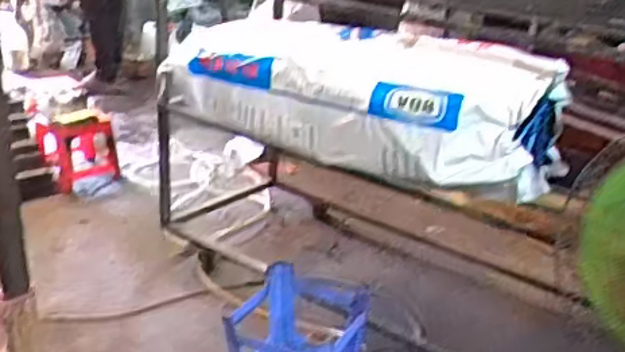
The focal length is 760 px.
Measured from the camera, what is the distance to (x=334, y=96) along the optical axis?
177.8cm

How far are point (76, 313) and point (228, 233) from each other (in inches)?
26.10

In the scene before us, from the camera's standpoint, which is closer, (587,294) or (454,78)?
(587,294)

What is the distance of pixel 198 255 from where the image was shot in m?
2.437

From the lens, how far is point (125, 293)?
2.174m

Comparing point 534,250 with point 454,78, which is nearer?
point 454,78

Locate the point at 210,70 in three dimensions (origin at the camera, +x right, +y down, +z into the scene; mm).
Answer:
(-266, -274, 1989)

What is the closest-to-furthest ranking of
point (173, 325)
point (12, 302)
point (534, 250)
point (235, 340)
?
point (12, 302) < point (235, 340) < point (173, 325) < point (534, 250)

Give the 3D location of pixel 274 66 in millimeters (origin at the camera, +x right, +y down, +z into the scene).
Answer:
(-94, -267, 1865)

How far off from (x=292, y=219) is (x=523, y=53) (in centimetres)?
133.8

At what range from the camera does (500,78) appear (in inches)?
62.81

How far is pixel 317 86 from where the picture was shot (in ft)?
5.924

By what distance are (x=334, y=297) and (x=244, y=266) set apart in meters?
0.388

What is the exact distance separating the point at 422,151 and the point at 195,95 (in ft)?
2.214

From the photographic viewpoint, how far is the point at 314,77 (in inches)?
71.15

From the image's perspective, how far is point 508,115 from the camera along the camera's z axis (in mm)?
1583

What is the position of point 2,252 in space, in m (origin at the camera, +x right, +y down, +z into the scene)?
(-0.637, 0.157, 1.550)

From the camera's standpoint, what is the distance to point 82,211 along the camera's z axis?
2.835 meters

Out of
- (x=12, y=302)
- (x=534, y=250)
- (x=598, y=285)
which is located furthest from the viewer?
(x=534, y=250)

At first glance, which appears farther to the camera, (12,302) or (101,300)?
(101,300)

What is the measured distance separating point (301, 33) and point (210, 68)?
0.254m

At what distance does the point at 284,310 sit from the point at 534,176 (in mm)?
703

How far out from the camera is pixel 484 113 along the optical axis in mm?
1613
